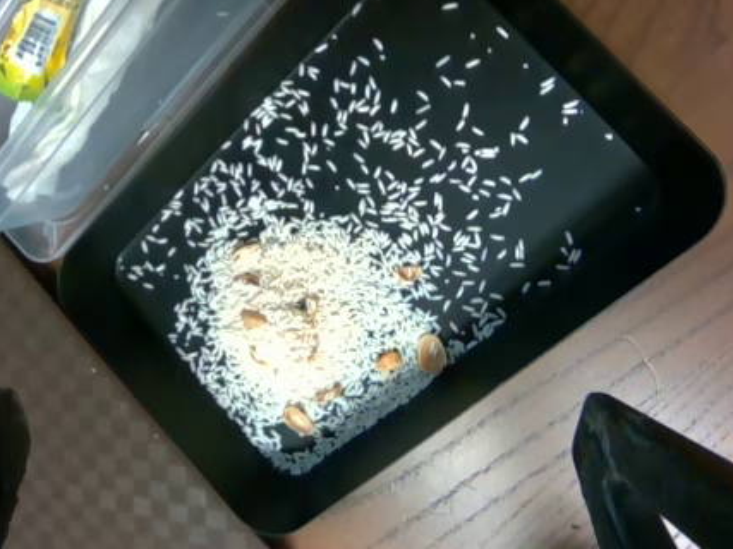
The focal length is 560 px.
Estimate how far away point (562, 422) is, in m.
0.272
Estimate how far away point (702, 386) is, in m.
0.253
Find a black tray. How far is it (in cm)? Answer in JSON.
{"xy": [636, 239], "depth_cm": 25.0}
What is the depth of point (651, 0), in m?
0.238
